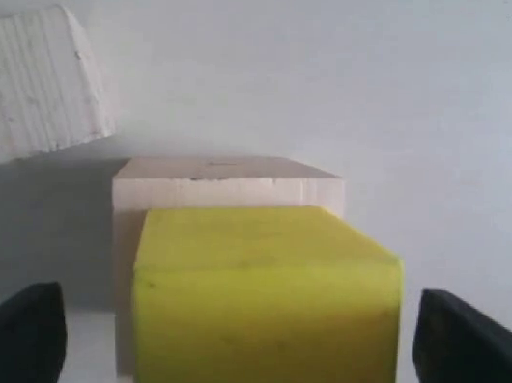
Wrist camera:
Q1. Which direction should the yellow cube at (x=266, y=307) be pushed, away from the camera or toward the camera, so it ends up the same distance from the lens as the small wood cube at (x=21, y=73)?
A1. away from the camera

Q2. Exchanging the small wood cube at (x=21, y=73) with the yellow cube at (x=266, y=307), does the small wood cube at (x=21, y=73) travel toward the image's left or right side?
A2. right

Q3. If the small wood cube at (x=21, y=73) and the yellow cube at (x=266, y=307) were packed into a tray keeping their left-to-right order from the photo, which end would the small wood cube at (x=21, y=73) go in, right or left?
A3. left

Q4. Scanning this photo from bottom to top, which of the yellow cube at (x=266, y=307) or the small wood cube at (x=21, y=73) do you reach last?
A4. the small wood cube

